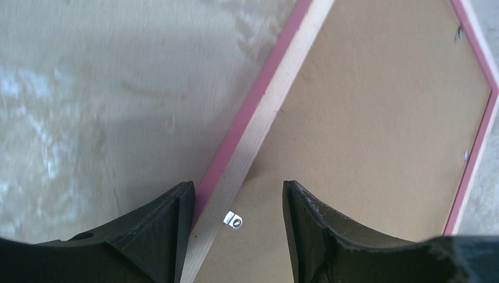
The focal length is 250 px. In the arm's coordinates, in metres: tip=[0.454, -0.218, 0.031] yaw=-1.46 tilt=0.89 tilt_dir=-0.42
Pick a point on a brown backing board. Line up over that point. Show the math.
Brown backing board: at (373, 130)
Going straight down, the gripper lands at: (232, 183)
Gap right in the image ≈ 0.142 m
Gap up in the image ≈ 0.031 m
Image right, in the arm's axes = (cos(yaw), sin(yaw)) = (cos(-1.46), sin(-1.46)) = (0.111, -0.994)
Image up, in the arm's axes = (-sin(yaw), cos(yaw)) = (0.994, 0.111)
Move = gap right × image right + gap up × image up = 0.142 × (0.111, -0.994) + 0.031 × (0.994, 0.111) = (0.047, -0.138) m
Target = tip + move = (0.454, -0.218) + (0.047, -0.138) = (0.501, -0.356) m
Length of the move = √(0.047² + (-0.138)²) = 0.146 m
Lined up before moving (within 0.02 m)? 0.146 ≥ 0.02, so no
